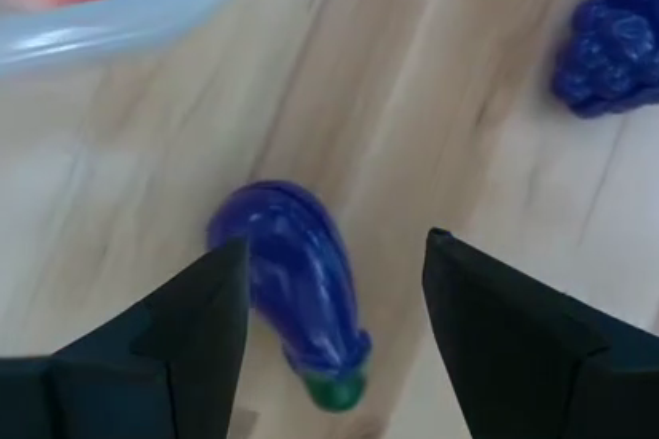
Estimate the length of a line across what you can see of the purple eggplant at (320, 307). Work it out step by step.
Actual size ≈ 6.6 cm
Edge pixels: (238, 189), (366, 372)
Size in pixels = √((366 − 238)² + (372 − 189)²) = 223 px
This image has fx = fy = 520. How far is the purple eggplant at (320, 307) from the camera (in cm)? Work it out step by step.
Depth = focal length × actual size / size in pixels = 520 × 6.6 / 223 = 15.4 cm
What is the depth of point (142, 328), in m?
0.066
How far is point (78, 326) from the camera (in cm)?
15.9
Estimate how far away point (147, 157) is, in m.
0.162
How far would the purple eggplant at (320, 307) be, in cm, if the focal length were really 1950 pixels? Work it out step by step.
Depth = focal length × actual size / size in pixels = 1950 × 6.6 / 223 = 57.7 cm
